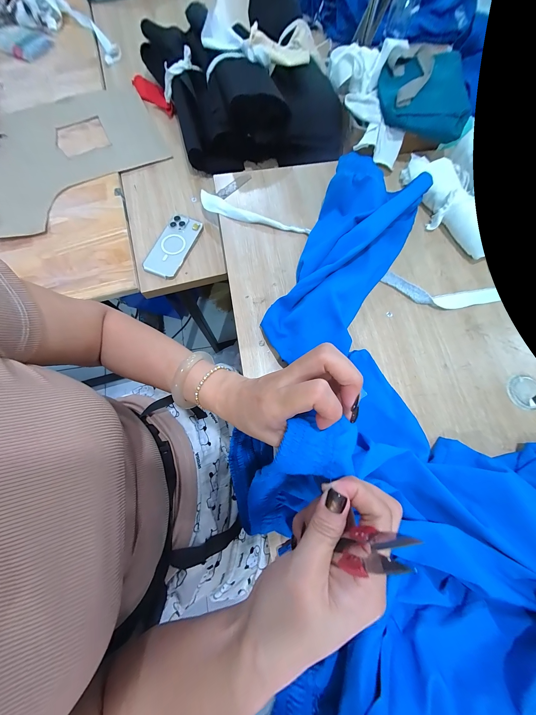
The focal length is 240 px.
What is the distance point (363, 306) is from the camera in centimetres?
46.3

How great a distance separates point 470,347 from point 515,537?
29.9 centimetres

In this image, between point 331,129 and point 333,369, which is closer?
point 333,369

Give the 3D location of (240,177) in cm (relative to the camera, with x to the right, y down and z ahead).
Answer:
(-6.6, -42.3, 55.5)

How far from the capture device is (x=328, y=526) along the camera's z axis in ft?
0.50

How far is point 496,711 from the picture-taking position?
218 mm

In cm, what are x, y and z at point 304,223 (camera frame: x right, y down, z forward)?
(8.1, -29.4, 51.9)

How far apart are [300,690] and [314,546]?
0.728 ft

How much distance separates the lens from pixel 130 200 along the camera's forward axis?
1.900ft

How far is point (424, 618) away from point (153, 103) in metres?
1.19

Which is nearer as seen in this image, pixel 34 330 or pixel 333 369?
pixel 333 369

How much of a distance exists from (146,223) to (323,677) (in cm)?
79.1

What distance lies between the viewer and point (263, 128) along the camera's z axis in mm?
522

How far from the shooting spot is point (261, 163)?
0.63 metres

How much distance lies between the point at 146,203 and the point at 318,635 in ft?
2.55

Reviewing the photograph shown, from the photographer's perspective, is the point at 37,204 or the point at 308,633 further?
the point at 37,204

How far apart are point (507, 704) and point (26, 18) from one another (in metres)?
1.68

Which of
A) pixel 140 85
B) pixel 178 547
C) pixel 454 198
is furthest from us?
pixel 140 85

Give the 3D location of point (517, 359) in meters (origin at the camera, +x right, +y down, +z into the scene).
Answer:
(0.465, 0.004, 0.440)

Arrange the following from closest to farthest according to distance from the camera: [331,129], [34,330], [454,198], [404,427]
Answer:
1. [34,330]
2. [404,427]
3. [454,198]
4. [331,129]

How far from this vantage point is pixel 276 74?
0.59 m

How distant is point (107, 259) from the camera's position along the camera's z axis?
519 mm

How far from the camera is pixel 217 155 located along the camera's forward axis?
581mm
